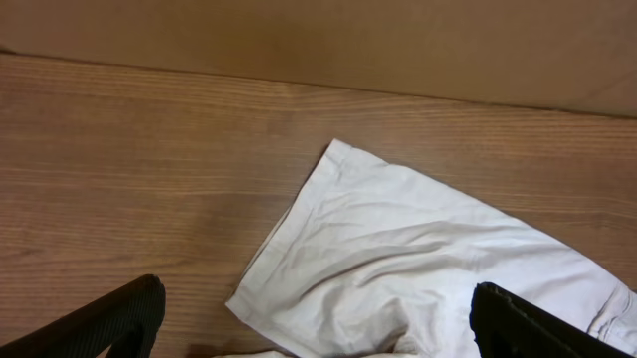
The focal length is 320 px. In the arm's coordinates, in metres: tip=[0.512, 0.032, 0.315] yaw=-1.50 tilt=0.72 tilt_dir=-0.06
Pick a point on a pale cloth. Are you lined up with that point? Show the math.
Pale cloth: at (383, 247)
Going straight down, the gripper lands at: (289, 272)
Gap right in the image: about 0.122 m
Gap up in the image: about 0.033 m
Image right, in the arm's axes = (cos(yaw), sin(yaw)) = (cos(-1.50), sin(-1.50)) = (0.071, -0.997)
Image up, in the arm's axes = (-sin(yaw), cos(yaw)) = (0.997, 0.071)
Move = gap right * image right + gap up * image up = 0.122 * (0.071, -0.997) + 0.033 * (0.997, 0.071) = (0.042, -0.119) m
Goal = tip + move = (0.512, 0.032) + (0.042, -0.119) = (0.554, -0.087) m
Length of the move = sqrt(0.042^2 + (-0.119)^2) = 0.126 m
Lined up (within 0.02 m)? 0.126 >= 0.02, so no
